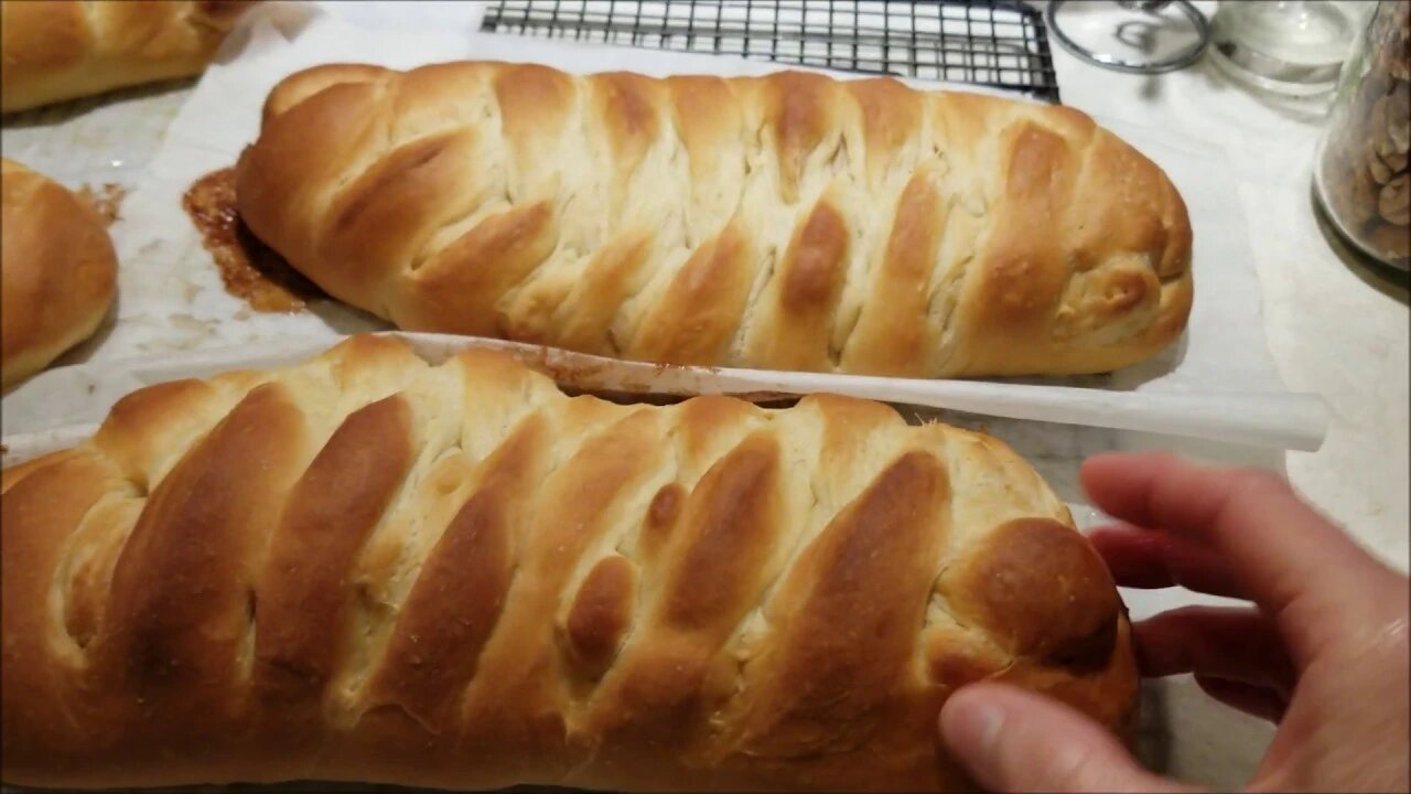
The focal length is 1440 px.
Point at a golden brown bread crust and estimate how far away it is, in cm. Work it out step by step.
Location: (724, 217)
Opposite edges: (237, 175), (1189, 260)
Span in the image = √((1189 - 237)² + (260 - 175)²) = 956 px
True span ≈ 32.0 cm
Distance = focal length × true span / span in the image = 1440 × 32.0 / 956 = 48.2 cm
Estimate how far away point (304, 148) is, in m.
0.490
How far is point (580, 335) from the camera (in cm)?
47.5
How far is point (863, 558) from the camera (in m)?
0.381
